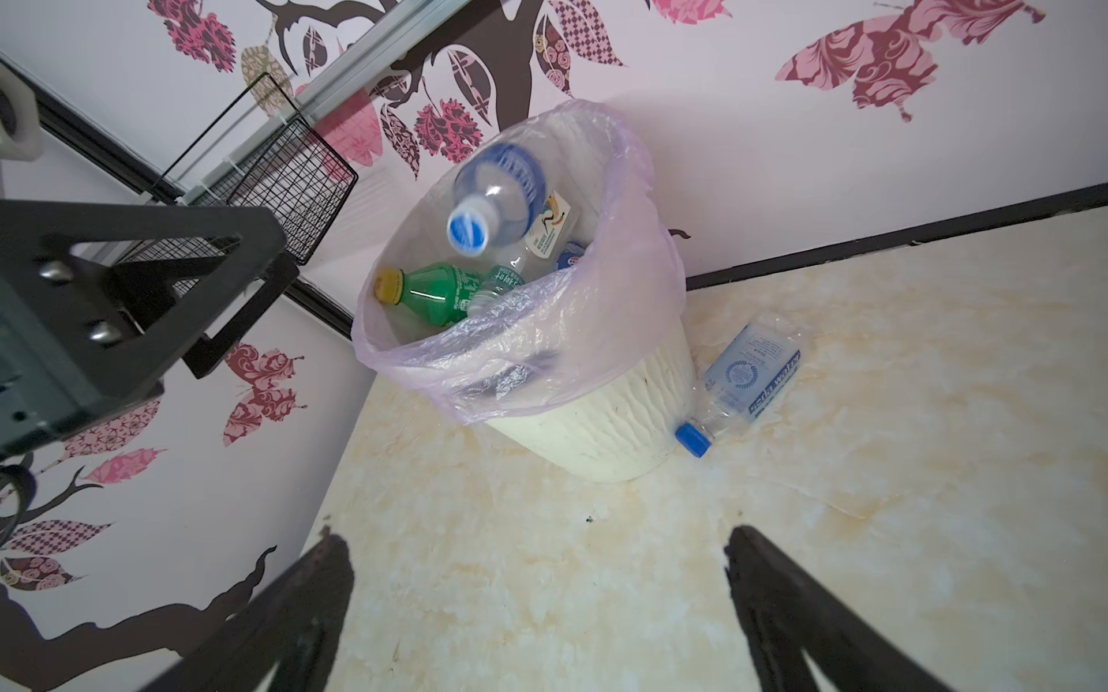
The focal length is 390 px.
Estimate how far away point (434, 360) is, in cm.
23.7
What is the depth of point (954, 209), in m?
0.437
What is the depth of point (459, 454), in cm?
60.2
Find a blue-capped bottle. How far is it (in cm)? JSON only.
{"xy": [763, 356], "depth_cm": 38.8}
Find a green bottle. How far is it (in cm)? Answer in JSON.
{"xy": [436, 292], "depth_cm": 38.0}
